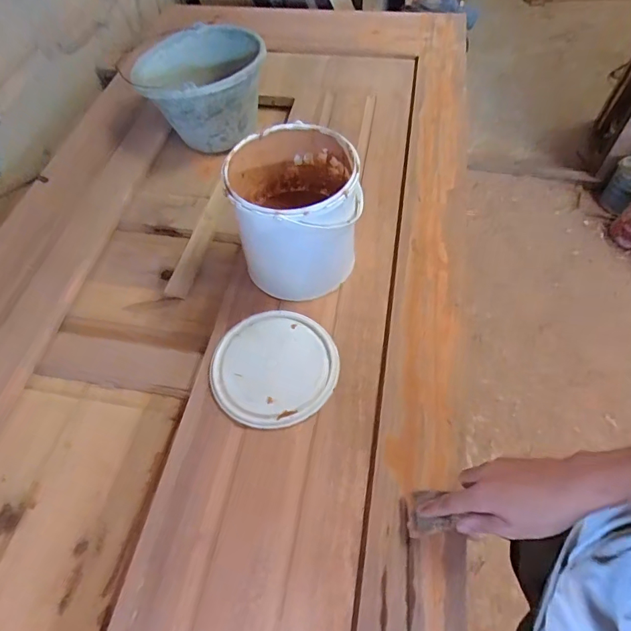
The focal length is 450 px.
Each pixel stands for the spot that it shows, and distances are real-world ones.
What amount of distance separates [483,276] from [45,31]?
5.548 ft

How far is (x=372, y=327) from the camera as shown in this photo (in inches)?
25.61

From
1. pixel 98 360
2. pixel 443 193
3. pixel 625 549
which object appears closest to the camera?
pixel 625 549

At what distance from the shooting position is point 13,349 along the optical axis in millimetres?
742

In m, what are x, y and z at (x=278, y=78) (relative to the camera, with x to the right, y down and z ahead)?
(-0.090, -0.583, 1.109)

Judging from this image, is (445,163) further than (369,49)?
No

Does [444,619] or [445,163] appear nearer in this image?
[444,619]

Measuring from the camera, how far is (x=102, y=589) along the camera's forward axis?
1.726 ft

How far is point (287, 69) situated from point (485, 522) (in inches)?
41.26

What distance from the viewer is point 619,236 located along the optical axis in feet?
6.559

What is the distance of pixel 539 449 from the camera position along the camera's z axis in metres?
1.447

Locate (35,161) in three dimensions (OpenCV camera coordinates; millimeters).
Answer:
(-671, -368, 1077)

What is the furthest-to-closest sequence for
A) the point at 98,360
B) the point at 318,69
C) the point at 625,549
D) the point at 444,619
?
1. the point at 318,69
2. the point at 98,360
3. the point at 444,619
4. the point at 625,549

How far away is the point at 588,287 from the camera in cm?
188.9

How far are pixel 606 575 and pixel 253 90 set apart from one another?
88.1 centimetres

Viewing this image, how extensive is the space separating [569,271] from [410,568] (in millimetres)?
1811

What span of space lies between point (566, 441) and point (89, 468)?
1409 mm

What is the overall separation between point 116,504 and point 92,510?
0.030m

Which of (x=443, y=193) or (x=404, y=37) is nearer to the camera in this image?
(x=443, y=193)

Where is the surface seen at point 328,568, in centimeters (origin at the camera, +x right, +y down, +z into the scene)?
(1.4, 27.7, 49.2)

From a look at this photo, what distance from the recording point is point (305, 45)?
3.994 feet

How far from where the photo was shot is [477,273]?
188.4 centimetres

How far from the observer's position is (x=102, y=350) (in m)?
0.717
